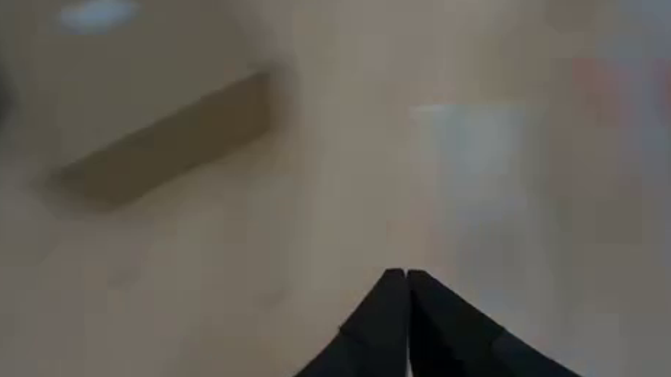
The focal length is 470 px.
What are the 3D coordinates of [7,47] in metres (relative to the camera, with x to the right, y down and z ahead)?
(-0.135, -0.058, 0.204)

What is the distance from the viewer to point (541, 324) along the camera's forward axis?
0.683 ft

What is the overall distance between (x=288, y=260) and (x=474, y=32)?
16.2 centimetres

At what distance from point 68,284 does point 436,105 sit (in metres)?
0.199

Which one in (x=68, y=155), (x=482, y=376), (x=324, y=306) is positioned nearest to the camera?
(x=482, y=376)

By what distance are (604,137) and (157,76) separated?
219 millimetres

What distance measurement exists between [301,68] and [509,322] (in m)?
0.167

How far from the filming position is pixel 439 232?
0.225m

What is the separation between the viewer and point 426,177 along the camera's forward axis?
23.4 cm

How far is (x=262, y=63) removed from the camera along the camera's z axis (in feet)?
0.652

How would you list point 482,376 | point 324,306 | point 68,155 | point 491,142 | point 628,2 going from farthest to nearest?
point 628,2 → point 491,142 → point 324,306 → point 68,155 → point 482,376

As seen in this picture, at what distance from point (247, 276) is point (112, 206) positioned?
0.248 ft

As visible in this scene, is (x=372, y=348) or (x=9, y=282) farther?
(x=9, y=282)

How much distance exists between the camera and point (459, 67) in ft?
0.836

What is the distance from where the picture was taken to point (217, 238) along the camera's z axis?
0.746 feet

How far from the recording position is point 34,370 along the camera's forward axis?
210mm

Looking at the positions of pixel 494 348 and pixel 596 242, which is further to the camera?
pixel 596 242

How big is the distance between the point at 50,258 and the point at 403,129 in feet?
0.594

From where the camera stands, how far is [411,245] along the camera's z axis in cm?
22.3

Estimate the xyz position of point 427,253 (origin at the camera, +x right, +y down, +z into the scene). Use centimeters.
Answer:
(4.4, 3.1, 22.1)

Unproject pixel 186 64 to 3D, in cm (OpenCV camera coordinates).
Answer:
(-6.1, -5.1, 19.9)

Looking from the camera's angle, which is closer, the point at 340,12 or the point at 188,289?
the point at 188,289

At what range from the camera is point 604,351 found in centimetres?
20.3
